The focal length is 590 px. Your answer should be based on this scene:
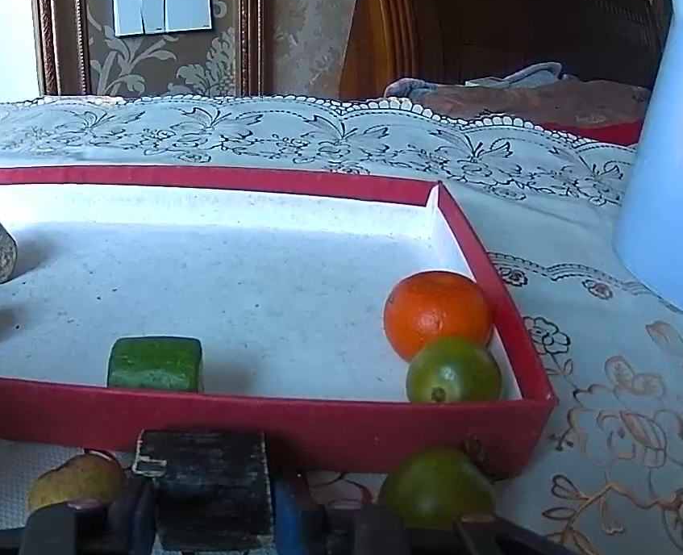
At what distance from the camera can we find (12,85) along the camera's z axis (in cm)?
79.9

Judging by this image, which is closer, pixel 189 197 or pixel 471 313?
pixel 471 313

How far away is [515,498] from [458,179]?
0.32 metres

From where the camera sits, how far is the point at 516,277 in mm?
319

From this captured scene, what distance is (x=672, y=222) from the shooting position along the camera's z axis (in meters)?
0.32

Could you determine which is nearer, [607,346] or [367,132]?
[607,346]

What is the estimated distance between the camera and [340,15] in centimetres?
120.5

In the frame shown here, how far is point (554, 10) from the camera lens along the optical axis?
62.19 inches

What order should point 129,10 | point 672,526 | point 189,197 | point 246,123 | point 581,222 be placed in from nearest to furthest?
point 672,526
point 189,197
point 581,222
point 246,123
point 129,10

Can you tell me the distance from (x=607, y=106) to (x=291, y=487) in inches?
62.02

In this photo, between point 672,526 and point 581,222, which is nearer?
point 672,526

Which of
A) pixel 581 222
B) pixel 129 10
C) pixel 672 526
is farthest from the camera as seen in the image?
pixel 129 10

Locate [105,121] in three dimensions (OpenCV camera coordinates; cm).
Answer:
(-22.5, -15.8, 54.4)

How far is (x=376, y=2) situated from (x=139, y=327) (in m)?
1.06

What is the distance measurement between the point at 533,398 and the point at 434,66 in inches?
46.01

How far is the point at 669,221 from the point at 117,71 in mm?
844

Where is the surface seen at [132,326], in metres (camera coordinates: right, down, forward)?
(-0.088, 0.020, 0.243)

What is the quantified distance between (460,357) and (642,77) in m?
2.41

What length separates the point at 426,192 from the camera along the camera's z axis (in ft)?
1.11

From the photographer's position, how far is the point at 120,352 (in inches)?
6.95

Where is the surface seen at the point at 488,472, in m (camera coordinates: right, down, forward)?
(0.051, 0.062, 0.188)

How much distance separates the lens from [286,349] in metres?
0.24

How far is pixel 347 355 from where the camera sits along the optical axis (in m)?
0.24
